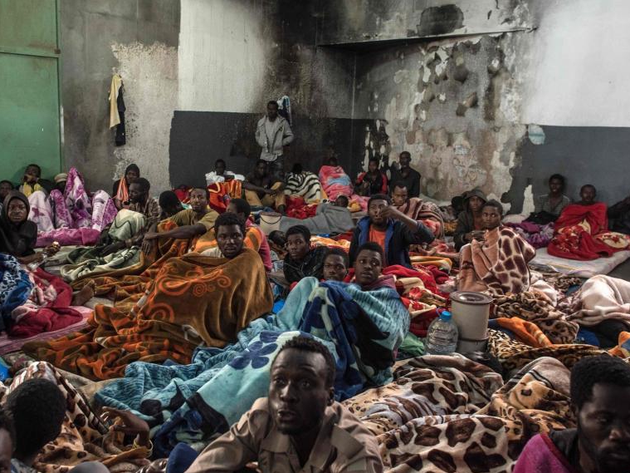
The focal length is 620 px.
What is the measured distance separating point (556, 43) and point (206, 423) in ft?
24.8

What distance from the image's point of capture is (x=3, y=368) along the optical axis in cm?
323

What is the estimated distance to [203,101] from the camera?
31.8 feet

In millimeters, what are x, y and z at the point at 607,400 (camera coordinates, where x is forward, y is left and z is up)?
(1784, -811, -454)

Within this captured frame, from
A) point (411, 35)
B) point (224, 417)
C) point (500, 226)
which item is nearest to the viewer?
point (224, 417)

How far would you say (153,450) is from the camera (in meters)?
2.79

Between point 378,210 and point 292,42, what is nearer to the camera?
point 378,210

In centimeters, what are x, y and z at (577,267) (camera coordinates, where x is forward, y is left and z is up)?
(673, -277, -32)

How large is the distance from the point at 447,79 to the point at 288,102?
266cm

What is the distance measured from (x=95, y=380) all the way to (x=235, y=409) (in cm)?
115

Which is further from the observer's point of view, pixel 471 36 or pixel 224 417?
pixel 471 36

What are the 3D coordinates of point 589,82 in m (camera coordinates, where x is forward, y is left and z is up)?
(8.22, -3.56, 2.00)

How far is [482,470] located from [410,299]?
227cm

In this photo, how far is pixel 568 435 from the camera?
6.29 ft

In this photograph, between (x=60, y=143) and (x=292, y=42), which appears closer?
(x=60, y=143)

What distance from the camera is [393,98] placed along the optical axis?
35.2 feet

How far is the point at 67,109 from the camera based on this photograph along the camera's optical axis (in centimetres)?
809

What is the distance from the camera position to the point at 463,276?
16.4ft

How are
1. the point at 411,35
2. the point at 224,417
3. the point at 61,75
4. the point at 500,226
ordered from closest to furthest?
the point at 224,417, the point at 500,226, the point at 61,75, the point at 411,35

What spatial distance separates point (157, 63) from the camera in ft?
29.4

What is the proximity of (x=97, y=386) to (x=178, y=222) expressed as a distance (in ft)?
7.83

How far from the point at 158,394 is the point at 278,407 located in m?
1.43

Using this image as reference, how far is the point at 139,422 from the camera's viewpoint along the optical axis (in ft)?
9.05
